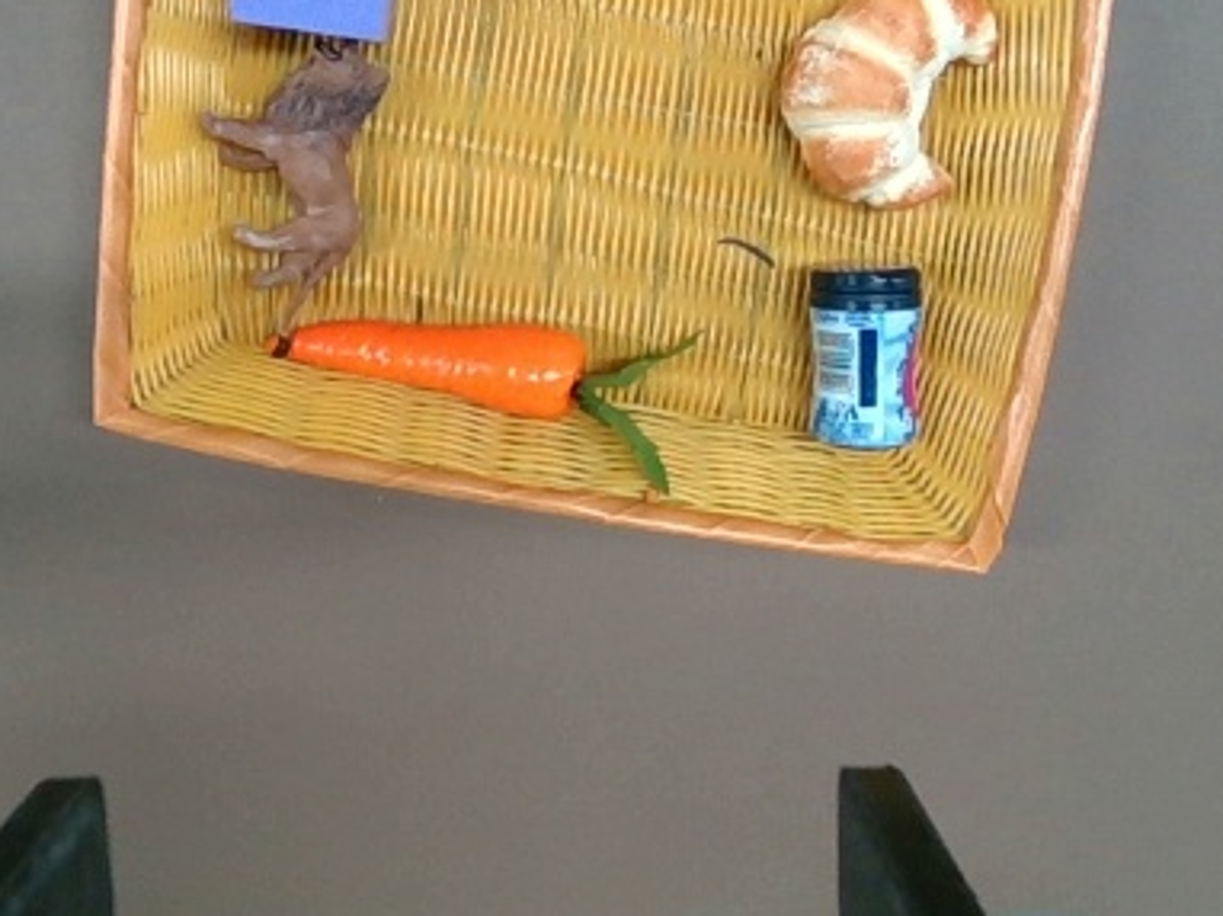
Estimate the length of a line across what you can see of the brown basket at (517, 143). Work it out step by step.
Actual size ≈ 39.6 cm
Edge pixels: (112, 70), (1069, 244)
Apparent size = √((1069 − 112)² + (244 − 70)²) = 973 px
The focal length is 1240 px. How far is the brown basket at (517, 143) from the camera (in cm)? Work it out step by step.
Depth = focal length × actual size / apparent size = 1240 × 39.6 / 973 = 50.5 cm
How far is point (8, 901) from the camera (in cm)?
12.1
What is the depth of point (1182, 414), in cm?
59.2
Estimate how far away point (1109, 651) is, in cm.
61.2
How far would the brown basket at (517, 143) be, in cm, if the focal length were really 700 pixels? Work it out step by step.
Depth = focal length × actual size / apparent size = 700 × 39.6 / 973 = 28.5 cm
